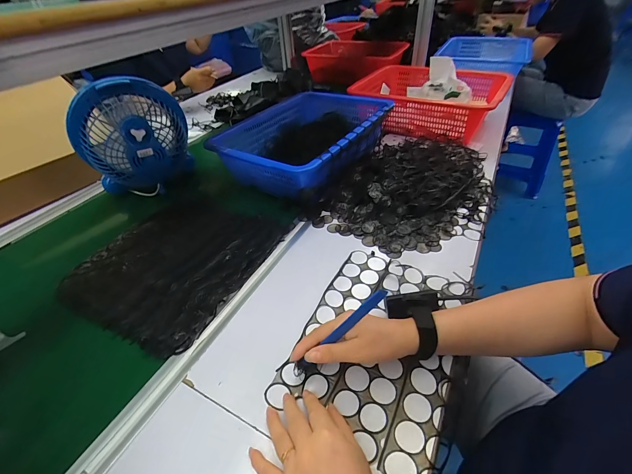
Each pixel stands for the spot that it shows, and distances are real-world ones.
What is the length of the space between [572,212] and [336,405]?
1.919m

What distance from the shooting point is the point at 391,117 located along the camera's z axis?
0.841m

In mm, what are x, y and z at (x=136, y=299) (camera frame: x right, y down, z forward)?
(-283, 99, 483)

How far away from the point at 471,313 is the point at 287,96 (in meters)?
0.930

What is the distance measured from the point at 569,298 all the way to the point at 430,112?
22.90 inches

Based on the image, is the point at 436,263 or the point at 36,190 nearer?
the point at 436,263

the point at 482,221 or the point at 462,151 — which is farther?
the point at 462,151

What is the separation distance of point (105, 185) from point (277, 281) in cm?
51.2

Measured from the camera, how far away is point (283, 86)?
1035 mm

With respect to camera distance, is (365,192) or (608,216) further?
(608,216)

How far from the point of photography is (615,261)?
1.419 metres

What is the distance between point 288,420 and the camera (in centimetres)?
33.0

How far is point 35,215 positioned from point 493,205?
0.985m

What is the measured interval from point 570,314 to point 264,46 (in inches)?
55.85

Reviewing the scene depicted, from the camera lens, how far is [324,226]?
0.602 metres

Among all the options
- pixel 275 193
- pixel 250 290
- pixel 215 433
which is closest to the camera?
pixel 215 433

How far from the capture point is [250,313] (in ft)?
1.537

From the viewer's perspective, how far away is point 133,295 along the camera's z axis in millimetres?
487

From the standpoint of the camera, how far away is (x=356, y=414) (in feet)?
1.162

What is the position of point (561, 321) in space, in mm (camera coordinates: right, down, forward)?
(271, 93, 338)

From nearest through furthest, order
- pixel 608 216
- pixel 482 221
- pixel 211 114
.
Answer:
pixel 482 221 < pixel 211 114 < pixel 608 216

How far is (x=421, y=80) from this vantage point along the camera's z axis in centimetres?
100.1

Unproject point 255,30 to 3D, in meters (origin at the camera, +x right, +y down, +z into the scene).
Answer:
(-0.252, -0.859, 1.276)
